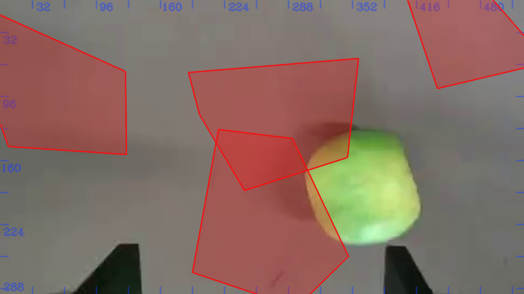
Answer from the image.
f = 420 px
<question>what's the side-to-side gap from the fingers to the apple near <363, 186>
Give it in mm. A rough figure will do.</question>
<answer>right 55 mm</answer>
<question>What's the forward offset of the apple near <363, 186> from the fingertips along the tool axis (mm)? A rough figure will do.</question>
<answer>113 mm</answer>
